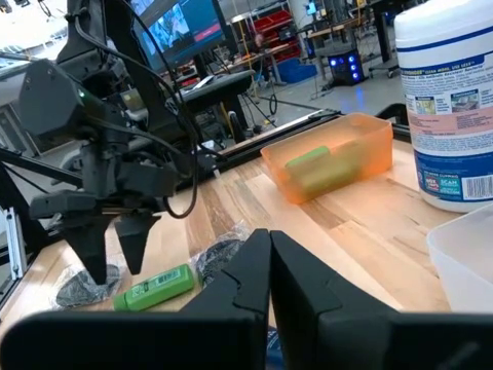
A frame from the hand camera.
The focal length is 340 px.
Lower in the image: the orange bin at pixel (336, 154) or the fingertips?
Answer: the fingertips
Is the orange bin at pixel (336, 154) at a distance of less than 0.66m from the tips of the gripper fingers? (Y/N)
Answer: Y
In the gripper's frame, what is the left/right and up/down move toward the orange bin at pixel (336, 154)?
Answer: right: 0.129m; down: 0.068m
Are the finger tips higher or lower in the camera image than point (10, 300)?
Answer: higher
